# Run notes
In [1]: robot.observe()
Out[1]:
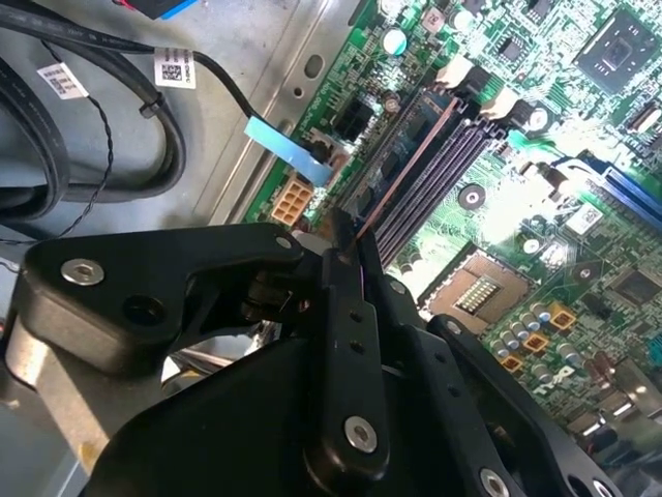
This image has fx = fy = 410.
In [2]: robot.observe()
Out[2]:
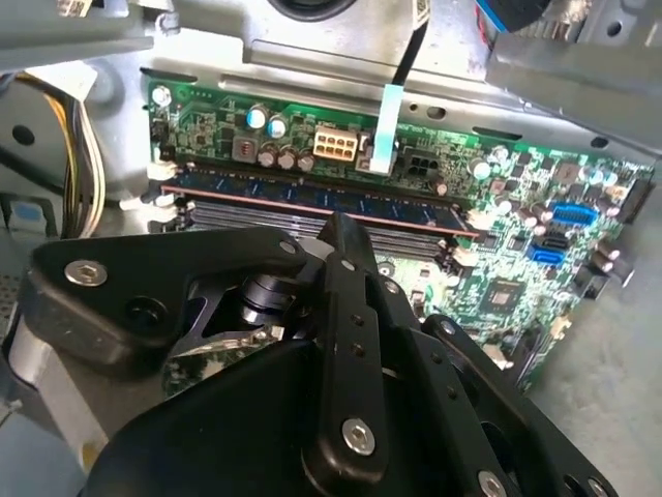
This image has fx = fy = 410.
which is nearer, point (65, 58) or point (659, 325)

Point (65, 58)

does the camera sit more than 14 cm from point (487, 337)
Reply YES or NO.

YES

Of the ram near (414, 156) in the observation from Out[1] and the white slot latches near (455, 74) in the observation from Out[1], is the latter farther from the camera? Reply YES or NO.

NO

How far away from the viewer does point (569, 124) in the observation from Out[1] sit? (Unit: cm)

Approximately 16 cm

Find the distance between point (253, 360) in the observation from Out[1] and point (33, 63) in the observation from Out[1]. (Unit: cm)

Approximately 16 cm

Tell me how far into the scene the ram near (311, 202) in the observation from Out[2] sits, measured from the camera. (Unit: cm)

Approximately 17 cm

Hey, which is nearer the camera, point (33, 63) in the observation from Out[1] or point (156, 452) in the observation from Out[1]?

Point (156, 452) in the observation from Out[1]

